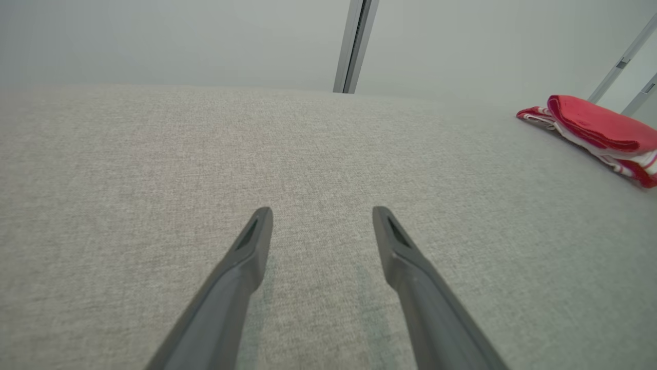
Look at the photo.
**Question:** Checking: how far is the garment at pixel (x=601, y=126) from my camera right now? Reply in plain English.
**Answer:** Approximately 32.2 cm.

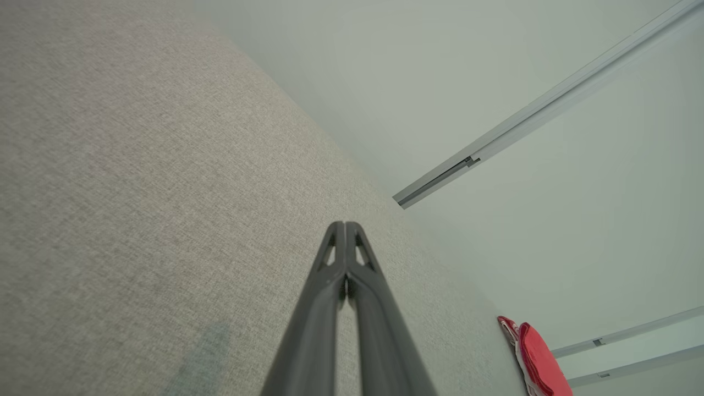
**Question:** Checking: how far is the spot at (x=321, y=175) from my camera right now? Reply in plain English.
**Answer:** Approximately 31.9 cm.

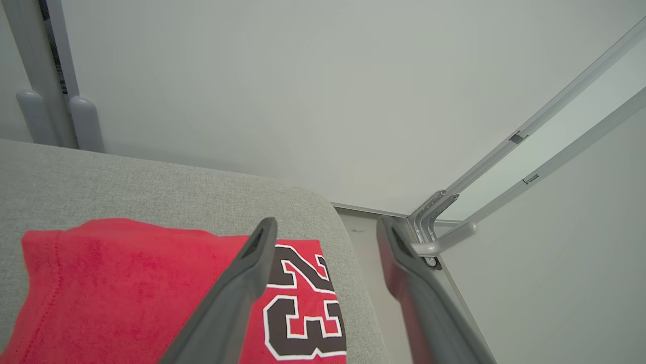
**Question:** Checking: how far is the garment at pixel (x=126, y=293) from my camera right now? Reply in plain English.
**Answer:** Approximately 14.4 cm.

